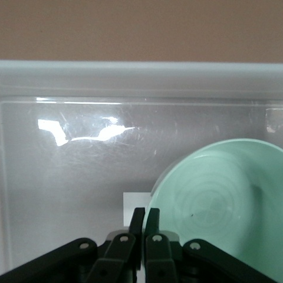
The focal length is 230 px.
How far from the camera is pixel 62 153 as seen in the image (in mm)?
229

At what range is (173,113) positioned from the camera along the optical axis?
0.22 m

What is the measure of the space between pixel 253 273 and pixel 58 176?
0.19 m

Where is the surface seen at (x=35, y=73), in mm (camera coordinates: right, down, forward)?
(-64, -41, 143)

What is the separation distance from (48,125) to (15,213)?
9.6 centimetres

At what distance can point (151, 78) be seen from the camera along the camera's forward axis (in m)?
0.15

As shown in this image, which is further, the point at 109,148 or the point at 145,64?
the point at 109,148

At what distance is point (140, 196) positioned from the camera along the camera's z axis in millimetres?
229

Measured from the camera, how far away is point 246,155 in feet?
0.57

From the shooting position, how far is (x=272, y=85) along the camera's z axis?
0.15 m

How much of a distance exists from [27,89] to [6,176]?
9.1 centimetres

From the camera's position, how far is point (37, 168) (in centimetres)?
23.3

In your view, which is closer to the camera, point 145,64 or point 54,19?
point 145,64

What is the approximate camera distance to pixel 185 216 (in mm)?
199

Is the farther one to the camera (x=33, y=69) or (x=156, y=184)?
(x=156, y=184)

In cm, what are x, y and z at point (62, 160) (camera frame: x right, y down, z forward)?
(-7.7, 1.9, 23.0)

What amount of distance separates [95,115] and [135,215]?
111mm
